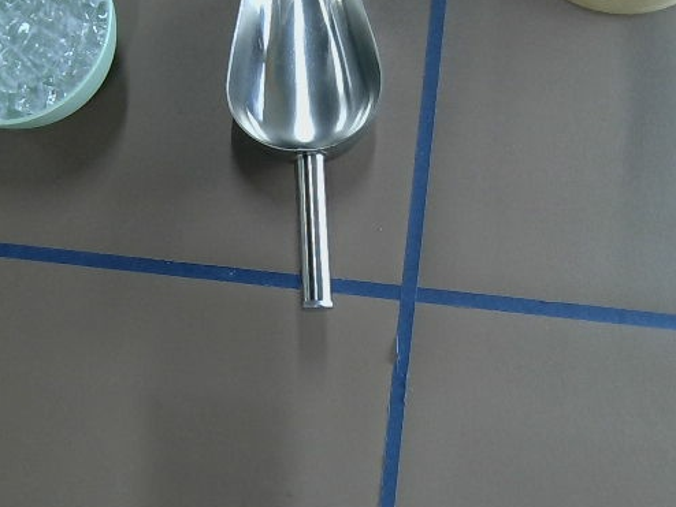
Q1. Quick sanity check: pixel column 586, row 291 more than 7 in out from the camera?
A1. Yes.

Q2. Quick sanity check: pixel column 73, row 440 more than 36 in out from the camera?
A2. No.

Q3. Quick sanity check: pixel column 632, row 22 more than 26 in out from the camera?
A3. No.

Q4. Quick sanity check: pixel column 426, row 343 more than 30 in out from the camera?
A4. No.

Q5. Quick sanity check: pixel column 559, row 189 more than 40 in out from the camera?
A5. No.

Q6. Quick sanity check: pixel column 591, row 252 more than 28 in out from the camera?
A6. No.

